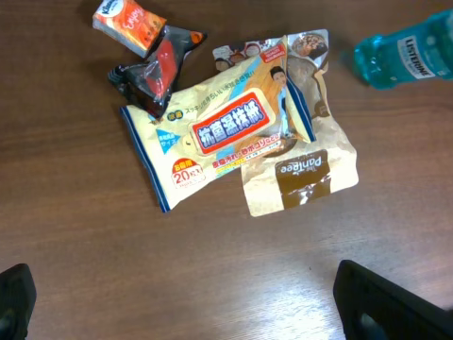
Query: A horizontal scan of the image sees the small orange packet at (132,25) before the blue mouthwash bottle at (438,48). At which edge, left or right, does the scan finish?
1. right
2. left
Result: 1
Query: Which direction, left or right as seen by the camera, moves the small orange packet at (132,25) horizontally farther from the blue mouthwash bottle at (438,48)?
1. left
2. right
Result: 1
